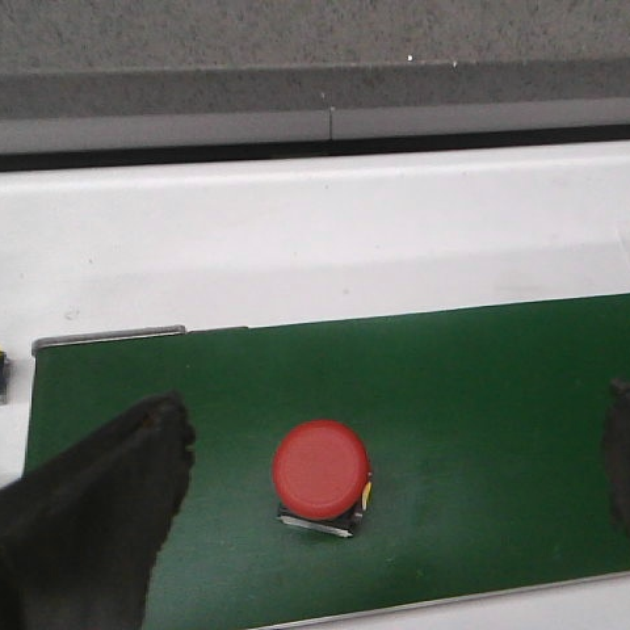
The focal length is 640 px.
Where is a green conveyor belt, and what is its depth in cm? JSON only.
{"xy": [478, 406], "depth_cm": 35.0}
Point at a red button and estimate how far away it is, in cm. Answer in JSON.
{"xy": [320, 462], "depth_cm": 26.4}
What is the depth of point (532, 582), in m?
0.312
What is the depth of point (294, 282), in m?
0.447
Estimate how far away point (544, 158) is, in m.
0.518
